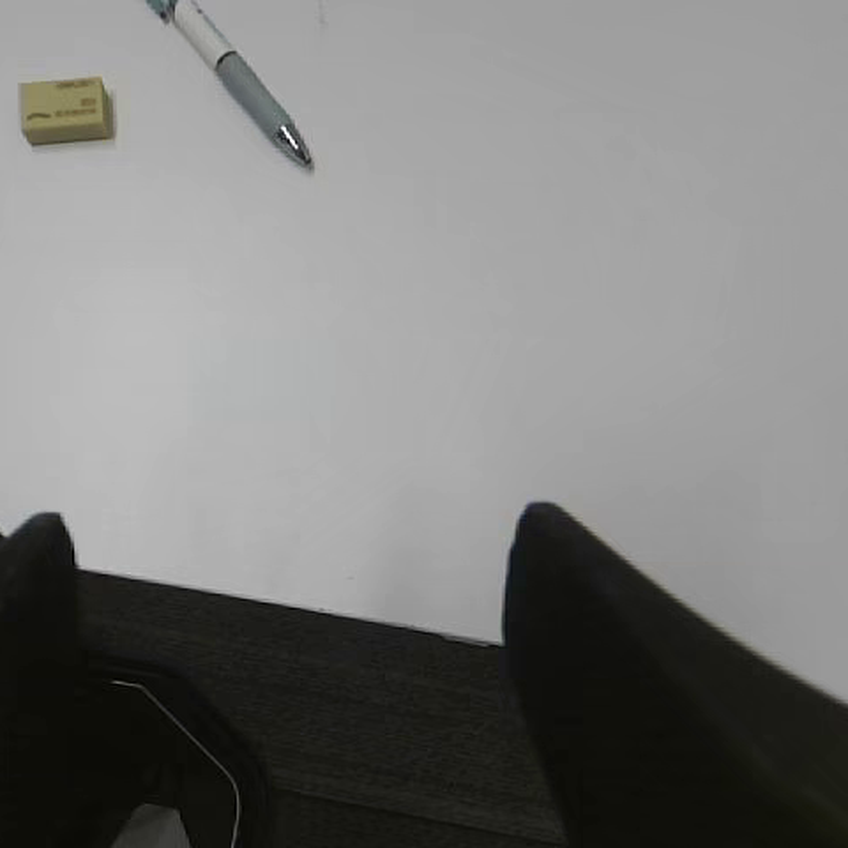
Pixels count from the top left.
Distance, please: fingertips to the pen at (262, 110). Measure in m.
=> Looks like 0.253 m.
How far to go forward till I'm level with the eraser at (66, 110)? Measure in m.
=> Looks like 0.250 m.
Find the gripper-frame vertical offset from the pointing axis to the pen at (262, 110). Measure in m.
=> The up/down move of the end effector in its own frame that lines it up with the pen at (262, 110) is 0.033 m up.
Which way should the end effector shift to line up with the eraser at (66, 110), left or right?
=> The answer is left.
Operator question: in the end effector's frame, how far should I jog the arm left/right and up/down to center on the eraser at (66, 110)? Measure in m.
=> The gripper should go 0.082 m to the left and 0.033 m up.
